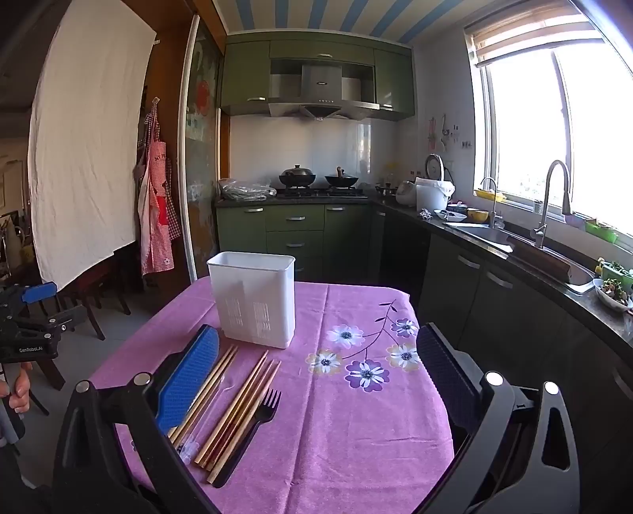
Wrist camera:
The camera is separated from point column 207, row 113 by 147.7 cm.
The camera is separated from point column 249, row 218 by 187.5 cm.
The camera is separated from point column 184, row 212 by 124.0 cm.
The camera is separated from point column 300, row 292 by 62.0 cm.
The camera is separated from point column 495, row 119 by 112.2 cm.
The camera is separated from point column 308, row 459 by 21.7 cm.
